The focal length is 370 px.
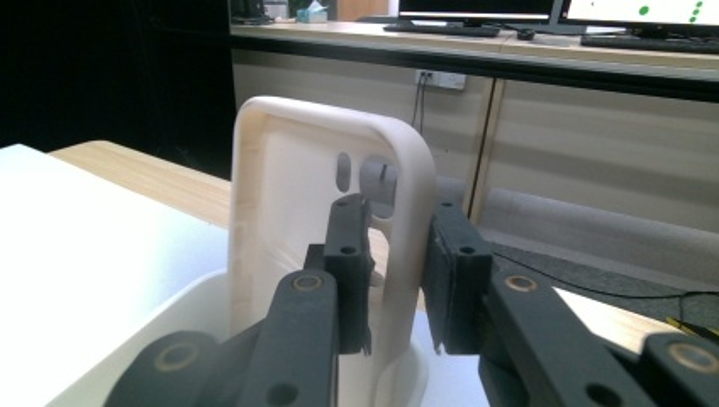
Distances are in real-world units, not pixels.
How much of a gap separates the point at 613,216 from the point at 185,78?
162.2 centimetres

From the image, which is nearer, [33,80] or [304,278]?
[304,278]

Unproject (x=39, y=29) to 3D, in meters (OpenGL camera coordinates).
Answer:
(-1.003, 0.543, -1.152)

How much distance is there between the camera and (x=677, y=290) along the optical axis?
4.324 feet

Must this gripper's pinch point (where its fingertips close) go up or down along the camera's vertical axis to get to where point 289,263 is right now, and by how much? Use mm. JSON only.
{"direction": "down", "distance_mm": 21}

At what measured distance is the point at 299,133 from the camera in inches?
6.04

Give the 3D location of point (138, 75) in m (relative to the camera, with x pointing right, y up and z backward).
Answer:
(-0.850, 0.489, -1.410)

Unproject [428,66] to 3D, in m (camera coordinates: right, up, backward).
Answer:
(0.172, 0.335, -0.912)

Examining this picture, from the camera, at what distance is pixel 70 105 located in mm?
1271

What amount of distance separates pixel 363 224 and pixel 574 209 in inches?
59.61

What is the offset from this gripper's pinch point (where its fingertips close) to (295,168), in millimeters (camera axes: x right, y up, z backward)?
(-36, 21, -47)

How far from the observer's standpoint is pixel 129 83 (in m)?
1.408

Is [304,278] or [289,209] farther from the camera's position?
[289,209]

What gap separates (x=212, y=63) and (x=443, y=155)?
2.868ft

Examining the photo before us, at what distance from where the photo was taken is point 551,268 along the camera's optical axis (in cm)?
141.4

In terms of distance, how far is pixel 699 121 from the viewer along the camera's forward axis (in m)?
1.013

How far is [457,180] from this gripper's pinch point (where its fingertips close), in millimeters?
1356

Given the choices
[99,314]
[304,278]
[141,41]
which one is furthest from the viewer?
[141,41]

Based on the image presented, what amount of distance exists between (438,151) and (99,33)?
1278mm

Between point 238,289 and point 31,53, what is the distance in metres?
1.465

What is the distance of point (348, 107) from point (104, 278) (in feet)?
4.139

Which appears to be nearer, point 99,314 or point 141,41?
point 99,314

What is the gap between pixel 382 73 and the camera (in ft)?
4.376

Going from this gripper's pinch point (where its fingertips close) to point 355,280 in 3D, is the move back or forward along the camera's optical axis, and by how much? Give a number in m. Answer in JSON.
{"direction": "back", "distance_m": 0.035}

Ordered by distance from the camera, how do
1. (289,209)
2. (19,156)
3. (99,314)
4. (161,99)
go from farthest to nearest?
(161,99) → (19,156) → (99,314) → (289,209)

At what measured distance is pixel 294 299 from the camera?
0.065 meters

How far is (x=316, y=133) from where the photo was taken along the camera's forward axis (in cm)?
14.2
